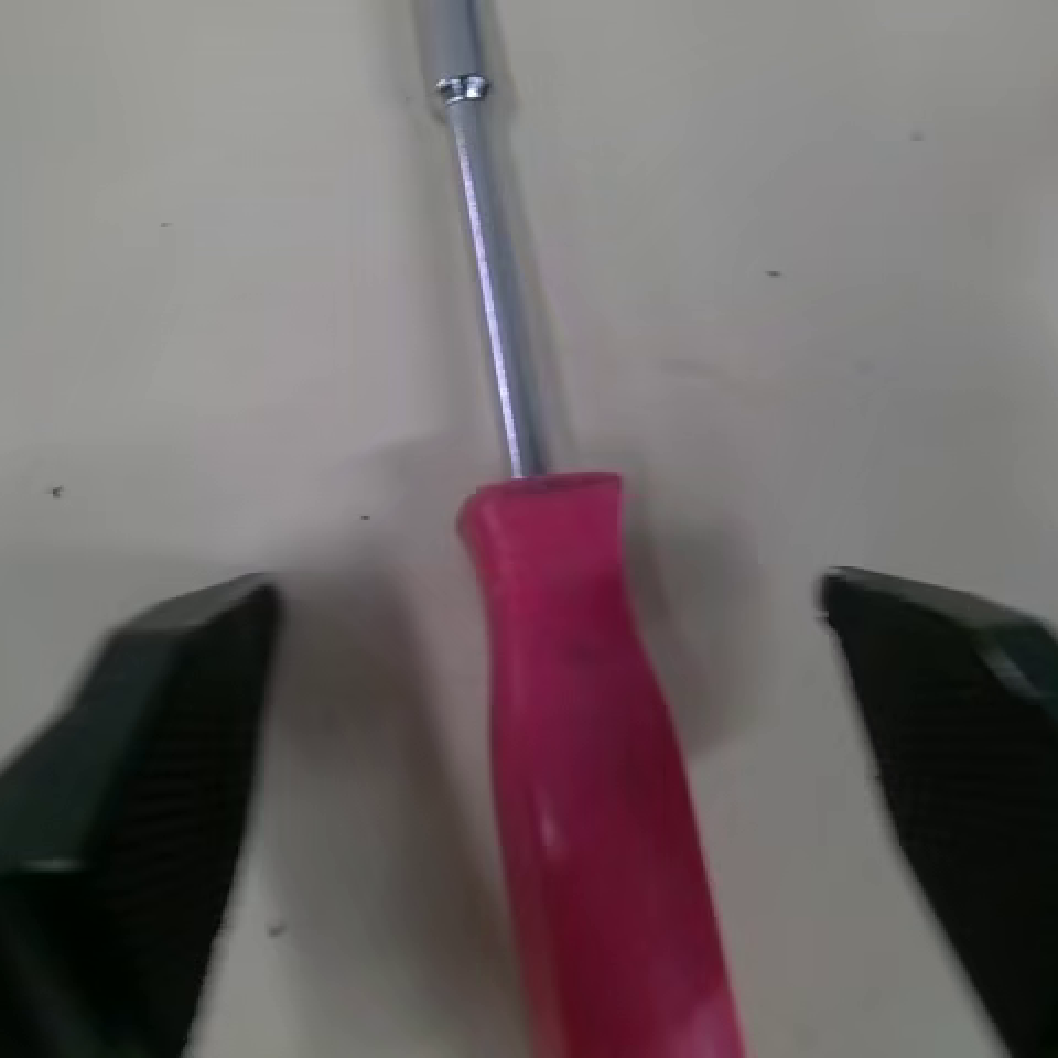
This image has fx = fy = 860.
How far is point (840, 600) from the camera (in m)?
0.094
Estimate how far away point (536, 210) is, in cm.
11.2
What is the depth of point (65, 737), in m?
0.063
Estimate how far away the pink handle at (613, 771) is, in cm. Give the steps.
Physical span: about 2.0 cm
Edge pixels: (497, 792), (682, 759)
Span in the image = sqrt((682 - 497)^2 + (792 - 759)^2) = 188 px
Distance from the camera = focal length * physical span / span in the image = 860 * 2.0 / 188 = 9.1 cm
